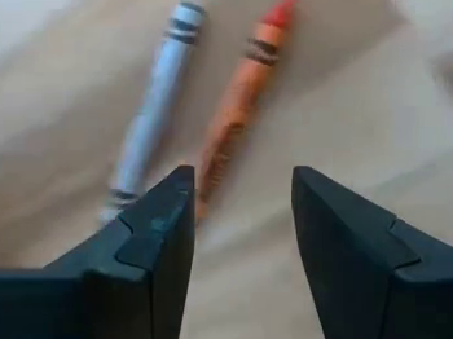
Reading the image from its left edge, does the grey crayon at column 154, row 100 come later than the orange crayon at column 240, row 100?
no
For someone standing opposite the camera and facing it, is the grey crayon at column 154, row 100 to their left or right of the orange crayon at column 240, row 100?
right
